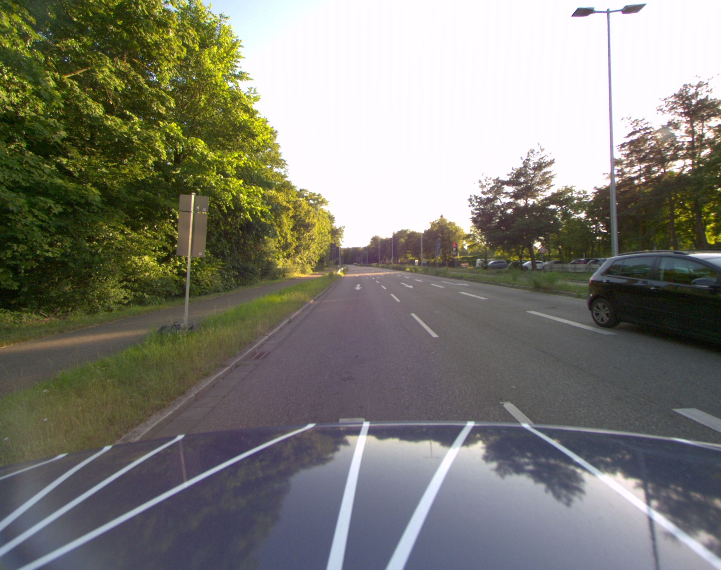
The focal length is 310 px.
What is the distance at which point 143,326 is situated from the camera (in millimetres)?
8397

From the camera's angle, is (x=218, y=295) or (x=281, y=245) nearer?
(x=218, y=295)

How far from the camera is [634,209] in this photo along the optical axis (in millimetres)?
37584

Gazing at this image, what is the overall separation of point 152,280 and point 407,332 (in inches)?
387

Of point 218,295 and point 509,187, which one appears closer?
point 218,295

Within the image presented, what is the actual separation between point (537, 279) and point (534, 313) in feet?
18.3

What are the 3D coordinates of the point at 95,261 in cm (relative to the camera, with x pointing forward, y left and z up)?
(912, 766, 69)

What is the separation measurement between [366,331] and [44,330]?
7.78 metres

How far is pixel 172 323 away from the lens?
346 inches

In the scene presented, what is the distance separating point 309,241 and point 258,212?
23995mm

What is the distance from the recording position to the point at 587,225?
4624 cm

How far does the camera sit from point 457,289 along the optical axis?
17.4 meters

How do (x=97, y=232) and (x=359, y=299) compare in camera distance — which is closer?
(x=97, y=232)

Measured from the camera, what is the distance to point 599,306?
6519mm

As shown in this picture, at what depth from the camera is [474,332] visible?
711 cm

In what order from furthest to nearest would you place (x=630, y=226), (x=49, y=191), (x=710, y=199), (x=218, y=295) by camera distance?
(x=630, y=226)
(x=710, y=199)
(x=218, y=295)
(x=49, y=191)

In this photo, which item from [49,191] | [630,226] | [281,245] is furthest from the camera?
[630,226]

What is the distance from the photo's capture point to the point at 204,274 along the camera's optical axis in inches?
574

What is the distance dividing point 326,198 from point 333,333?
59.4 m

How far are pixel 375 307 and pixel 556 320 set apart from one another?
584 cm

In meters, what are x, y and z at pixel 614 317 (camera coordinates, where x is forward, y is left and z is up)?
(6.13, -5.11, -0.65)

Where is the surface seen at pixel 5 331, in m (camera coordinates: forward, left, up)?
(7.32, 8.10, -1.04)

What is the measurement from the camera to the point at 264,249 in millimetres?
24216
